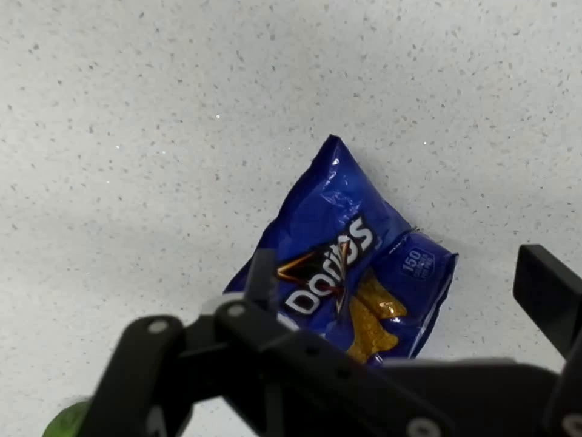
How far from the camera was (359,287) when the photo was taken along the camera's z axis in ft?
0.87

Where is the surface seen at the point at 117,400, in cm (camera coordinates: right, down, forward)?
(-3.2, 3.4, 8.4)

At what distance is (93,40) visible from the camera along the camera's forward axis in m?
0.26

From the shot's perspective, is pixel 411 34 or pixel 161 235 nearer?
pixel 411 34

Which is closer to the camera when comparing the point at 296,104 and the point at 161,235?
the point at 296,104

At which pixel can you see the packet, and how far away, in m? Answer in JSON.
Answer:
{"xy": [339, 243], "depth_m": 0.243}

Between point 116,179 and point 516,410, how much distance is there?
26.7 centimetres

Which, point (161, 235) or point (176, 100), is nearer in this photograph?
point (176, 100)

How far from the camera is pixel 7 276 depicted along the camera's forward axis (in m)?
0.32

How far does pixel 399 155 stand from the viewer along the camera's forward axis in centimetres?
27.6

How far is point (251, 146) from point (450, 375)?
21.1 centimetres

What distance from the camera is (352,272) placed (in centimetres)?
24.0

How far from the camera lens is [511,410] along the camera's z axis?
80 millimetres

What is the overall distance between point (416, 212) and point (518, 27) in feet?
0.41

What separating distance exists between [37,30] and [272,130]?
14.2cm

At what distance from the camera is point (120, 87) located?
26.6cm

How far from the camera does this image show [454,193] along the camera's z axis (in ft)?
0.94

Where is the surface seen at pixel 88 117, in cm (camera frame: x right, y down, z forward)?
(-12.2, -6.1, 27.4)
